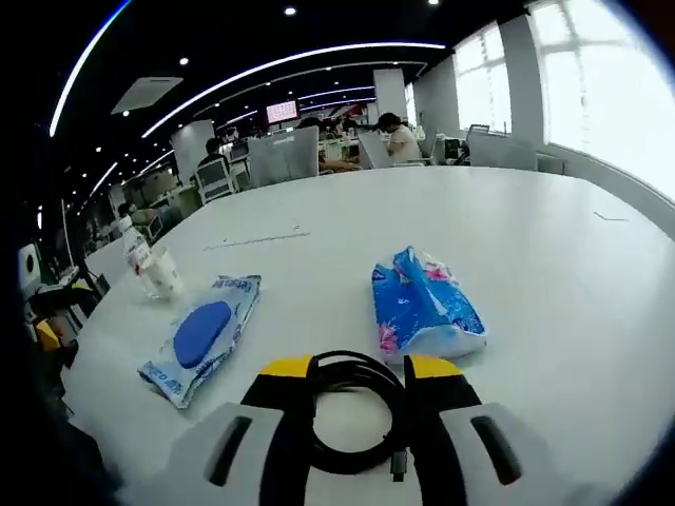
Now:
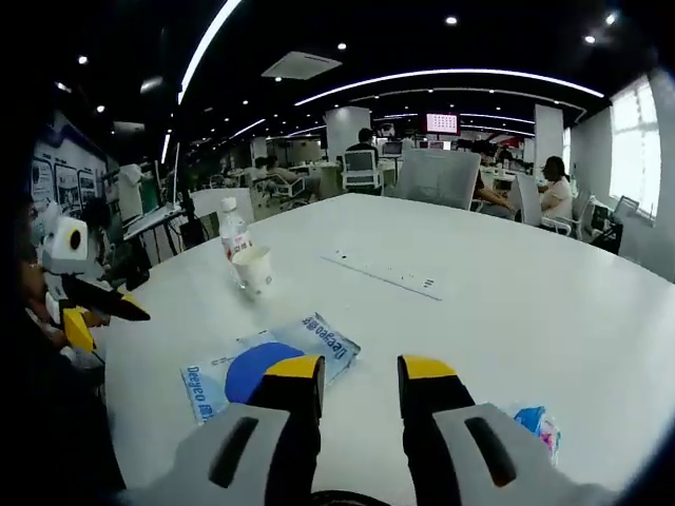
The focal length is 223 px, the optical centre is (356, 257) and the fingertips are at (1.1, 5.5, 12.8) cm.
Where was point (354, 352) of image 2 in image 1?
[257, 281]
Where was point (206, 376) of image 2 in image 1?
[160, 363]
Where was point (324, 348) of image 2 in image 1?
[235, 290]
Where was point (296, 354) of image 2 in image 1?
[218, 304]
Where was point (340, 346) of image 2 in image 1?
[246, 283]
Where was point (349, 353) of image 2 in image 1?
[254, 284]
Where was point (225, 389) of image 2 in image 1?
[177, 359]
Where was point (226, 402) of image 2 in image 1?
[183, 369]
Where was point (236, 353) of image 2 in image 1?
[174, 332]
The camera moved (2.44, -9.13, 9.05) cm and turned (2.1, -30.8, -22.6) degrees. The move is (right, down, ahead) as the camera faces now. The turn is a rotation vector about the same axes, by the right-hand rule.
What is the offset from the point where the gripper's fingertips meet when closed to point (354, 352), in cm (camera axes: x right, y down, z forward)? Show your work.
Match in image 1: (257, 281)
Lens distortion: too large to triangulate
Estimated depth ≈ 24.7 cm
Right of the camera ≈ -0.2 cm
Down from the camera ≈ 11.3 cm
Offset = (right, down, depth) − fingertips = (-0.2, 11.3, 24.7) − (1.1, 5.5, 12.8) = (-1.3, 5.8, 11.9) cm
Between the fingers? no
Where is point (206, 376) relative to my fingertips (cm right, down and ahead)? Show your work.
Match in image 1: (160, 363)
Lens distortion: too large to triangulate
Estimated depth ≈ 20.5 cm
Right of the camera ≈ -19.1 cm
Down from the camera ≈ 15.2 cm
Offset = (right, down, depth) − fingertips = (-19.1, 15.2, 20.5) − (1.1, 5.5, 12.8) = (-20.2, 9.7, 7.7) cm
Between the fingers? no
